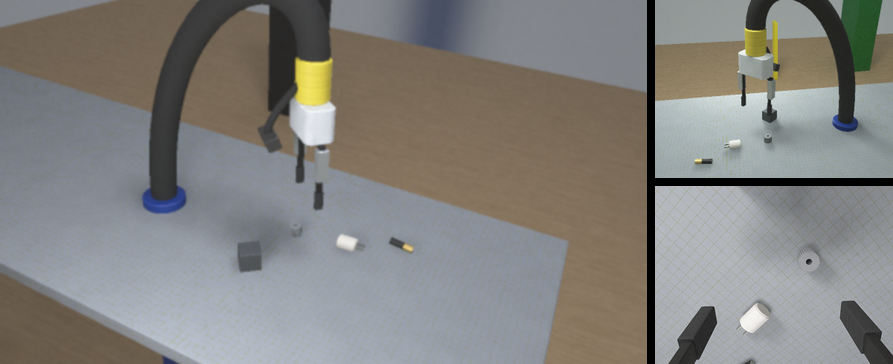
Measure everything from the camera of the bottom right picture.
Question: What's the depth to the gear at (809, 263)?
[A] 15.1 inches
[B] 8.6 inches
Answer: B

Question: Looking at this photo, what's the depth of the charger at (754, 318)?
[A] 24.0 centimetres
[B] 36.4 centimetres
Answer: A

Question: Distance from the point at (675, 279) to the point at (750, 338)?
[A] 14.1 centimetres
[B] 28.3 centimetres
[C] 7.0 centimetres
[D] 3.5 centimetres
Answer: A

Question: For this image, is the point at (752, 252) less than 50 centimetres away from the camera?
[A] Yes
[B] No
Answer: A

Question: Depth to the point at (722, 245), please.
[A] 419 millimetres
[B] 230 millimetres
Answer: B

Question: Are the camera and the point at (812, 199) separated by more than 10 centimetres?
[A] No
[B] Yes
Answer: B

